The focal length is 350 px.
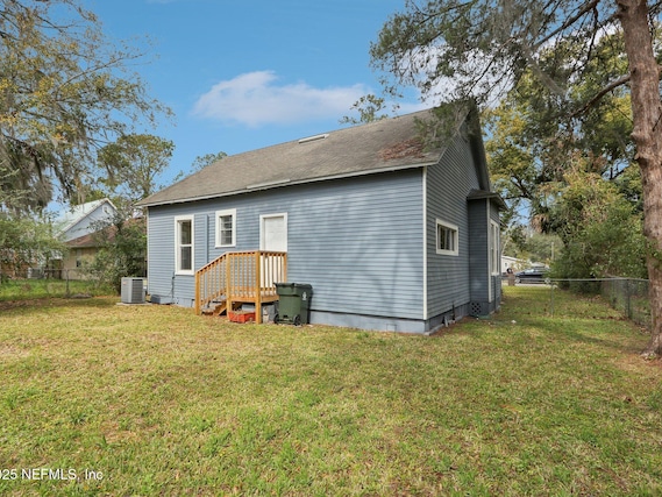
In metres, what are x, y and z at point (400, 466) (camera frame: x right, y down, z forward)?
(0.52, 1.61, 2.61)

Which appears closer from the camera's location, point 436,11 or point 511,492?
point 511,492

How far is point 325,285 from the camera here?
837cm

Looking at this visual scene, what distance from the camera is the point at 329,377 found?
4505mm

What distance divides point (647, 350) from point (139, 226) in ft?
59.5

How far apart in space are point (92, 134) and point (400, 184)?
13012 millimetres

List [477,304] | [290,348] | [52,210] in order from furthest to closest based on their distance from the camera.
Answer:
[52,210] → [477,304] → [290,348]

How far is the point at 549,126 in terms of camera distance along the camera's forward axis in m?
7.77

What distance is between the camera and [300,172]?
30.0 feet

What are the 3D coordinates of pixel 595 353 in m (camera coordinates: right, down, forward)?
(4.38, 1.73, 5.67)

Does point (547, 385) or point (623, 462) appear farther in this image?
point (547, 385)

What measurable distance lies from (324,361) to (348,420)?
6.32 feet

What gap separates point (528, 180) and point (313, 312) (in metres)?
19.2

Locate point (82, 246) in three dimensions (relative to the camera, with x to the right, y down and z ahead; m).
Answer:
(-16.45, -0.15, 24.28)

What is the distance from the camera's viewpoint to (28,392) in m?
4.00

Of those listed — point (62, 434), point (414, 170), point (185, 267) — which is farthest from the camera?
point (185, 267)

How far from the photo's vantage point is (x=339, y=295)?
8.12 meters

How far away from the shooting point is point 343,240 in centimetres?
810

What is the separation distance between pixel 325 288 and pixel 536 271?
29.8 metres

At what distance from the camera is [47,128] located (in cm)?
1248

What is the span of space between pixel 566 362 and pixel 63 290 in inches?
712

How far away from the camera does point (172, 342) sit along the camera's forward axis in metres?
6.36

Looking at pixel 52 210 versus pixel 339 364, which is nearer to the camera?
pixel 339 364
